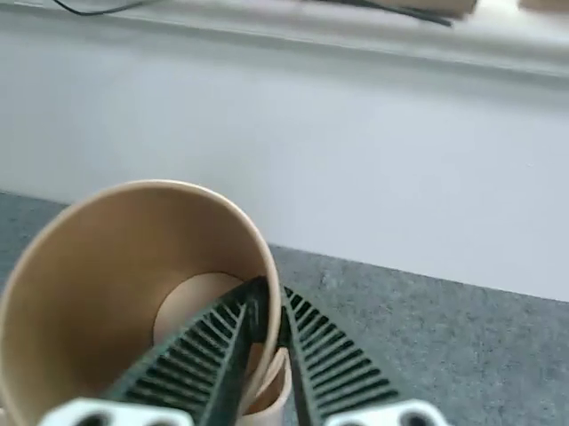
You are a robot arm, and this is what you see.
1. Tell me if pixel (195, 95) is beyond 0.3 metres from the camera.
yep
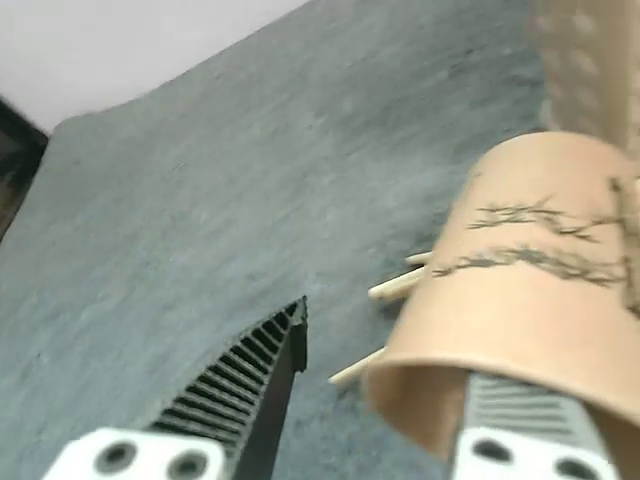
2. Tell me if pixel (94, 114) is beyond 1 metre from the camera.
nope
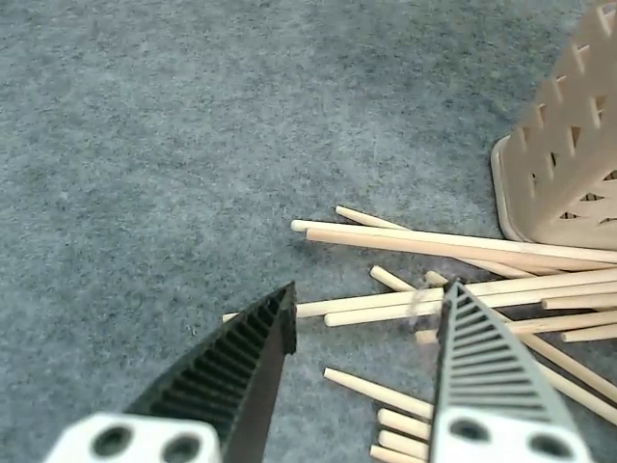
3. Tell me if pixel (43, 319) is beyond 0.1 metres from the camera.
yep
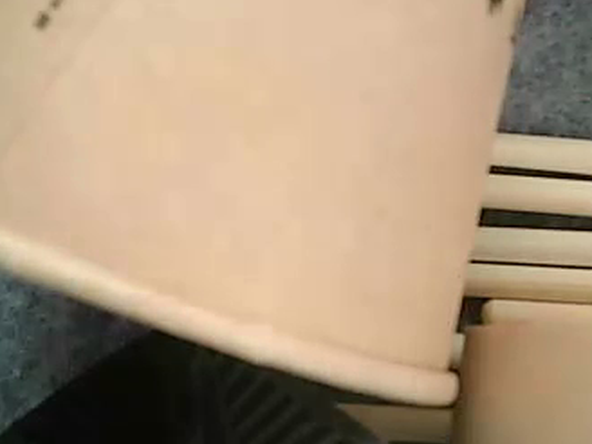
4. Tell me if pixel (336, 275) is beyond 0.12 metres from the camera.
nope
